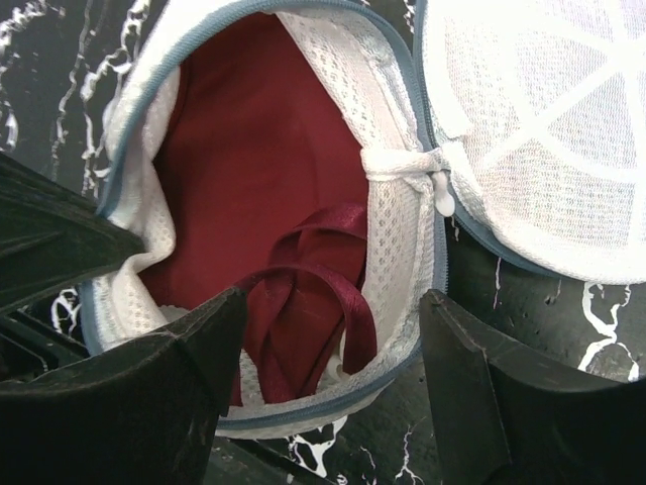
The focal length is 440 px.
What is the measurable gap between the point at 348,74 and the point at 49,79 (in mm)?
292

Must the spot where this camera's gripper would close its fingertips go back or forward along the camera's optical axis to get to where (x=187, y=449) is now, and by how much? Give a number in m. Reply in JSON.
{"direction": "back", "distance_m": 0.052}

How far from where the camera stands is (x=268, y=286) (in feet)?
0.622

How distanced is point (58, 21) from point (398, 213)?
0.330 metres

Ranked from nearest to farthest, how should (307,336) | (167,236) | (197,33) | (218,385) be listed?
(218,385), (197,33), (307,336), (167,236)

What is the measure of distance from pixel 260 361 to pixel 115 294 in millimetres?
69

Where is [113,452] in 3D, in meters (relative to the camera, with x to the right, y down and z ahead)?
(-0.032, 0.032, 0.068)

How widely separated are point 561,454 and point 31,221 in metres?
0.190

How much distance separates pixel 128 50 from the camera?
0.312 m

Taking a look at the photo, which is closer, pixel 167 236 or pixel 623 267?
pixel 623 267

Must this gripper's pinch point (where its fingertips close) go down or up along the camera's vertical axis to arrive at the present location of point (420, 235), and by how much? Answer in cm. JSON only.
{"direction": "up", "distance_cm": 2.2}

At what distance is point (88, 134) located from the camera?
0.330 m

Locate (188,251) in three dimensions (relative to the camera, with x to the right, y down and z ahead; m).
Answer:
(-0.064, 0.004, 0.215)

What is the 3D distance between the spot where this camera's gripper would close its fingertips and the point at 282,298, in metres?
0.042

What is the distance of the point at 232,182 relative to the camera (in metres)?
0.211

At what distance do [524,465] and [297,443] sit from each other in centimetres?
22.3

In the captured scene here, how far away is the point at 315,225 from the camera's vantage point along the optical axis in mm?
183

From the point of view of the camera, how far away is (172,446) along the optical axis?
90mm

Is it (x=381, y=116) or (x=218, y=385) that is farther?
(x=381, y=116)

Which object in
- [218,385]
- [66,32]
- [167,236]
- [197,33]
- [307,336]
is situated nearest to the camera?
[218,385]

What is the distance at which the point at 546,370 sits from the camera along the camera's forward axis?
7.4 cm

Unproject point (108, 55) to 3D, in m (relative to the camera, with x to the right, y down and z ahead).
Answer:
(-0.151, -0.133, 0.320)

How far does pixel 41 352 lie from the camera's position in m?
0.353

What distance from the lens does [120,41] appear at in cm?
31.5

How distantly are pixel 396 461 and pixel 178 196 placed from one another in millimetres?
181

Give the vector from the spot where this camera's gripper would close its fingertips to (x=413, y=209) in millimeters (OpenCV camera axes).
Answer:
(31, -31, 10)

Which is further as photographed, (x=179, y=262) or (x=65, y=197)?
(x=179, y=262)
